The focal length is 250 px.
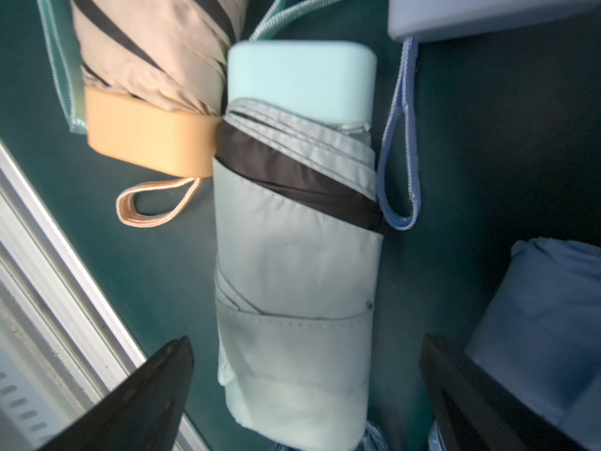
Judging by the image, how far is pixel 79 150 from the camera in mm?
124

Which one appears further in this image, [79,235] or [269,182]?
[79,235]

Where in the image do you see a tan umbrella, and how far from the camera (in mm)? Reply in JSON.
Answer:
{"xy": [153, 58], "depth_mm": 78}

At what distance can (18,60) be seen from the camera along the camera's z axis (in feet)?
0.373

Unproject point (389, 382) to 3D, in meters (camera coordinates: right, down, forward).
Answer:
(0.050, 0.081, 0.144)

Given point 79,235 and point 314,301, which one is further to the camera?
point 79,235

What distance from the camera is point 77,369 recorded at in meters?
0.169

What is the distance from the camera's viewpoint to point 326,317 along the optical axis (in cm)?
9.0

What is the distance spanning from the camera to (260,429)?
0.374ft

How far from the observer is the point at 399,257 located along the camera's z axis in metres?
0.122

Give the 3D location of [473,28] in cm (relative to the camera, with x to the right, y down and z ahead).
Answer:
(6.1, -6.4, 8.5)

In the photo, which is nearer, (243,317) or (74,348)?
(243,317)

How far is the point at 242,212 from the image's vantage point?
82mm

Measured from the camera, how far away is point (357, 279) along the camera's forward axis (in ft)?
0.282

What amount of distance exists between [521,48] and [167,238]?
0.566ft

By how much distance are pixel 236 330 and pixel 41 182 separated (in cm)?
13.0

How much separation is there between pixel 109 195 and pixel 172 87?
7.8 centimetres

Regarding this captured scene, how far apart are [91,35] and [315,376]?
0.133 metres
